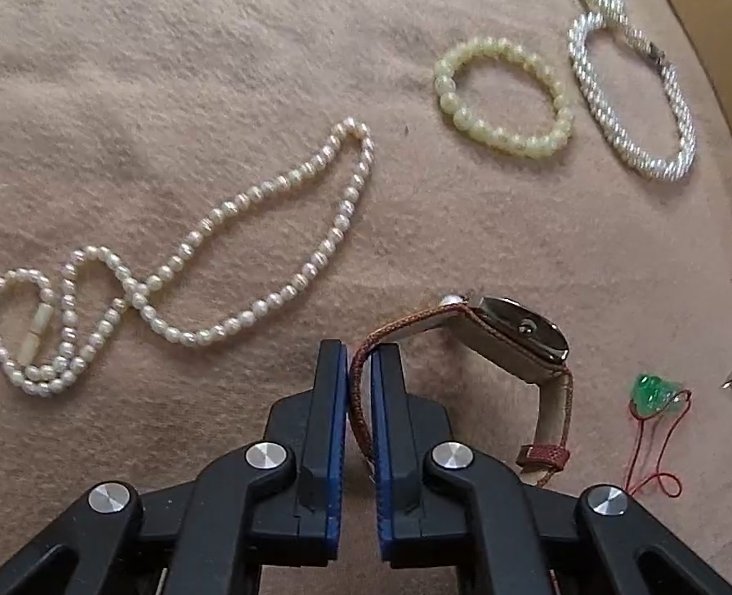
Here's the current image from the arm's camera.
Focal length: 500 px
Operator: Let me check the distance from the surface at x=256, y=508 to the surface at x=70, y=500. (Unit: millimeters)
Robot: Around 79 millimeters.
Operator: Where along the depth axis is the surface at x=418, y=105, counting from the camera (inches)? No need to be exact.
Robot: Around 7 inches.
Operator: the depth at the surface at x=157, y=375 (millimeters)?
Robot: Around 129 millimeters.
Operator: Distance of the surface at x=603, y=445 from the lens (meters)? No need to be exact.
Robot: Around 0.16 meters.
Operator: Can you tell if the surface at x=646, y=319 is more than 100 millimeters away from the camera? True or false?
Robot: True.
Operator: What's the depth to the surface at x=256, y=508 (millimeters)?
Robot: Around 73 millimeters.
